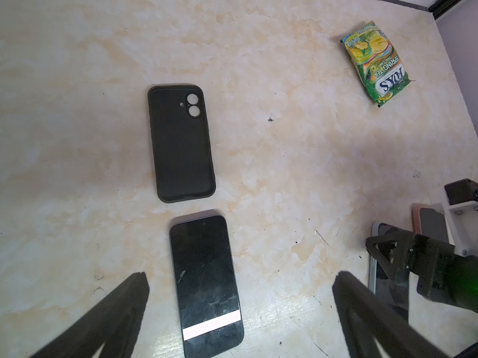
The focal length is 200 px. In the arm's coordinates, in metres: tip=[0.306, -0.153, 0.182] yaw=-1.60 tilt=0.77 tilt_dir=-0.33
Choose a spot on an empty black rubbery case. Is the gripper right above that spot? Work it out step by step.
Empty black rubbery case: pixel (180, 142)
Going straight down, the gripper lands at: (200, 250)
Gap right in the picture ≈ -0.032 m
Gap up in the picture ≈ 0.129 m
Picture right, in the arm's axes = (cos(yaw), sin(yaw)) = (cos(-1.60), sin(-1.60)) = (-0.029, -1.000)
Picture up, in the arm's axes = (-sin(yaw), cos(yaw)) = (1.000, -0.029)
Move = gap right × picture right + gap up × picture up = -0.032 × (-0.029, -1.000) + 0.129 × (1.000, -0.029) = (0.130, 0.028) m
New position = tip + move = (0.306, -0.153) + (0.130, 0.028) = (0.436, -0.125) m
Length of the move = √(0.130² + 0.028²) = 0.133 m
Lined up (within 0.02 m)? 0.133 ≥ 0.02, so no
